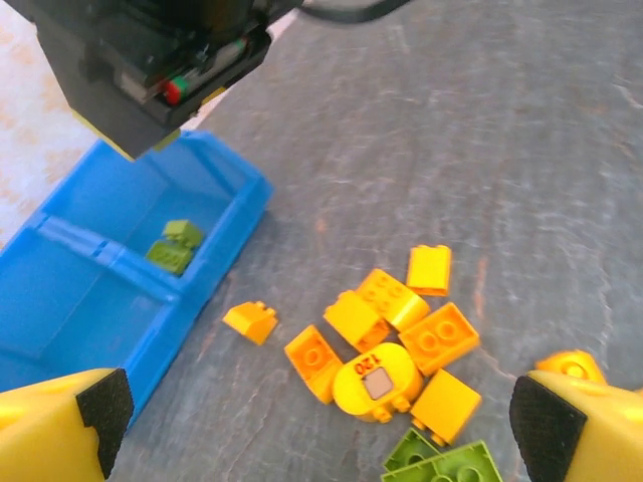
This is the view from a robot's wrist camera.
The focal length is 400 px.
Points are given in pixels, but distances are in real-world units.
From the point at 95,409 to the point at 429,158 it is 39.3 cm.
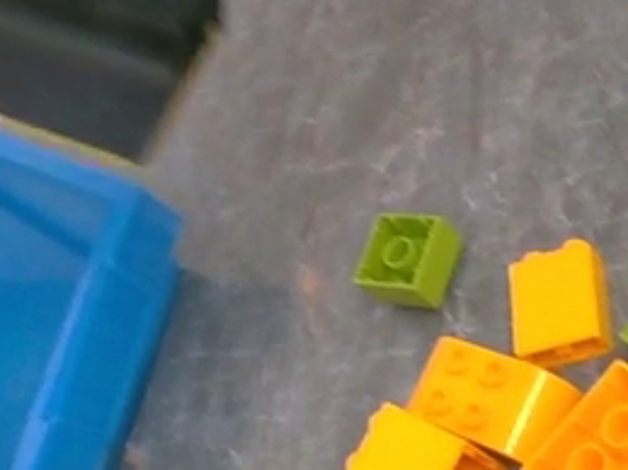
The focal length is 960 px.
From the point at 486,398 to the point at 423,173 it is 13.0 cm.
